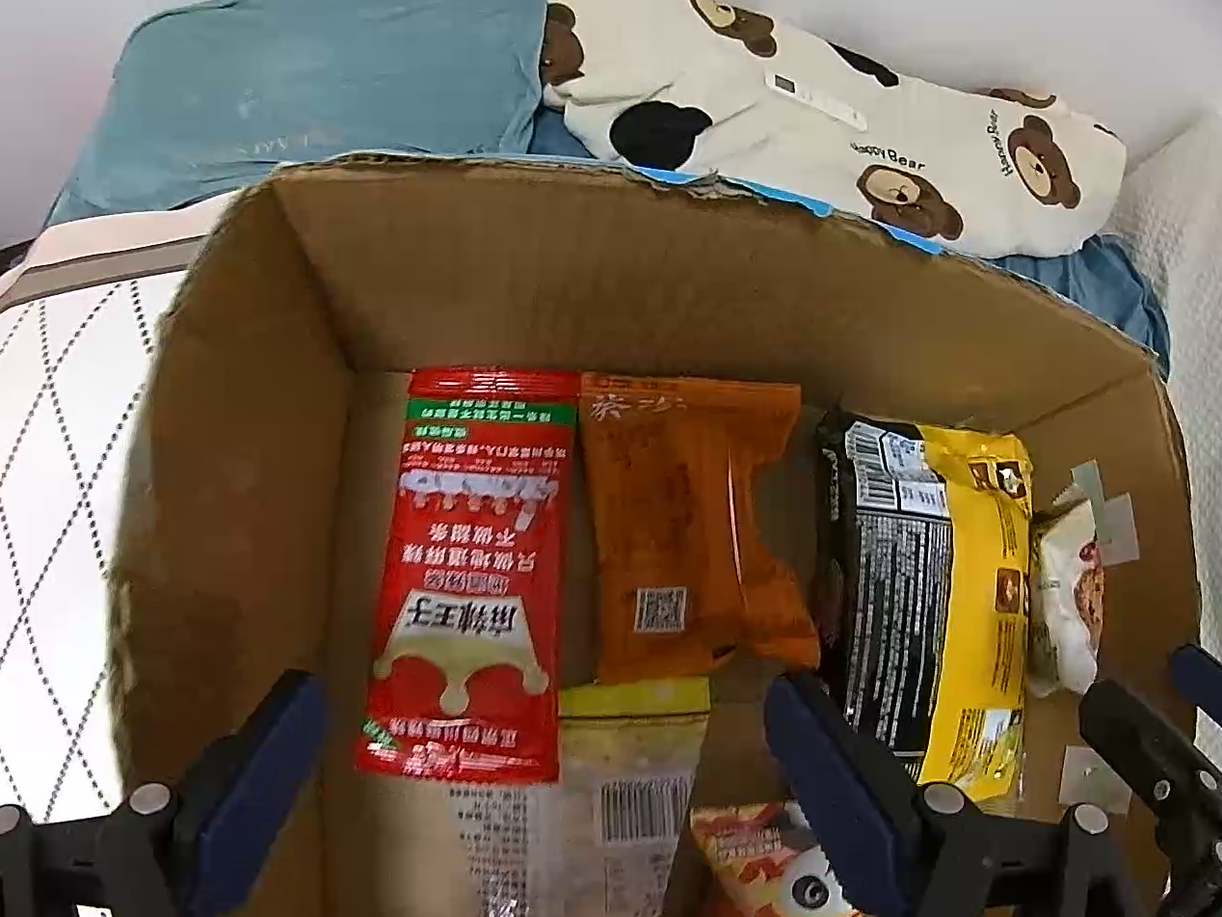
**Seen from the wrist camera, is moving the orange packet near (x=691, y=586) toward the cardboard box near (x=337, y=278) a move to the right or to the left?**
left

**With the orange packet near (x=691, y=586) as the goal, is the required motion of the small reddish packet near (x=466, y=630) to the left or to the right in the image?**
right

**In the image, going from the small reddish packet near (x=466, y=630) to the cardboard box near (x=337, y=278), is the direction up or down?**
up

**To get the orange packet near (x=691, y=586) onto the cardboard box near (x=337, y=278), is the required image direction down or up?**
up

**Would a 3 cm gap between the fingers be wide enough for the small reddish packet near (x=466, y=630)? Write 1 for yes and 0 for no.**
0

